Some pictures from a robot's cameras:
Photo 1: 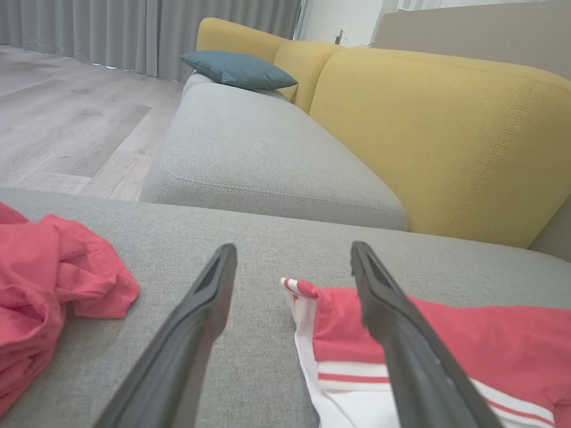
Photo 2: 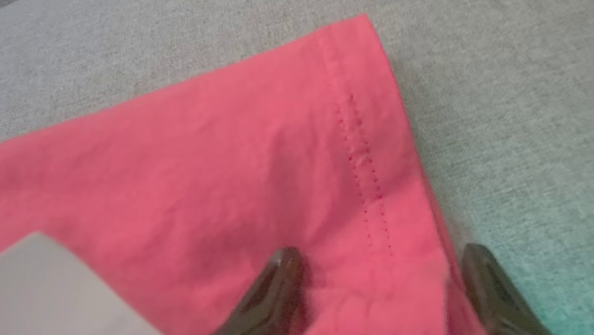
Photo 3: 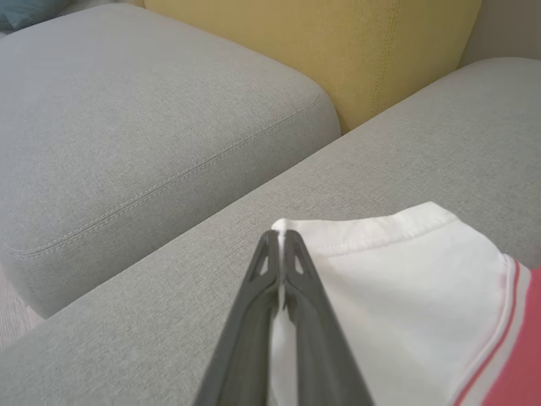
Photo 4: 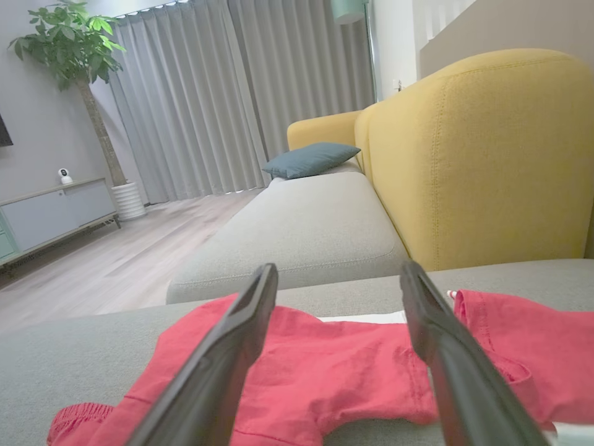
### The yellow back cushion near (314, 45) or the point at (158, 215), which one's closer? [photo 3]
the point at (158, 215)

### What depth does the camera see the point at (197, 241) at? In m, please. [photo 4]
roughly 2.204 meters

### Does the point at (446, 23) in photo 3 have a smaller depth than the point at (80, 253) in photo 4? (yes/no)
yes

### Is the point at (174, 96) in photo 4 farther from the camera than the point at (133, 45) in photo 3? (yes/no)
yes

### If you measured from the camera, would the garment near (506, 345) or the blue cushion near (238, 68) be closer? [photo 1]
the garment

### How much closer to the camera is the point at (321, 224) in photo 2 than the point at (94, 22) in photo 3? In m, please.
0.732 meters

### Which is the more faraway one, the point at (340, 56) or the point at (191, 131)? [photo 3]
the point at (340, 56)

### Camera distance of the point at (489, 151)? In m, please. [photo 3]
roughly 0.272 meters

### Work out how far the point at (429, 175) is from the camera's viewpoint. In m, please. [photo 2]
roughly 0.108 meters

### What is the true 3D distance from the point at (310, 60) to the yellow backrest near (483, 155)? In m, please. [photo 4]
roughly 3.485 meters

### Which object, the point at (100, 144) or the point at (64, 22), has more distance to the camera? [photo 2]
the point at (64, 22)

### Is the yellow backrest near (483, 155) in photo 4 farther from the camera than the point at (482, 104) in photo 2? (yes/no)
yes

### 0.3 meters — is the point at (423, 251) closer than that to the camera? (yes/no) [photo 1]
no

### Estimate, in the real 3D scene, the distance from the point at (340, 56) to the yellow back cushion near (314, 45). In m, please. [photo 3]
roughly 0.063 meters

